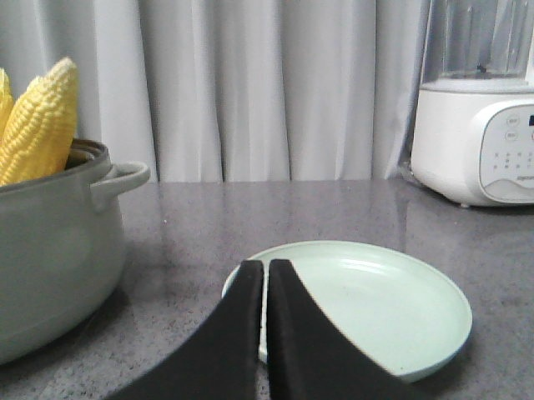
Sliding the camera sideways to centre the corn, which way should it move, left or right?
left
Moving the pot seen at (62, 233) the greatest distance sideways to touch a side border, which border, left or right, would it touch?
right
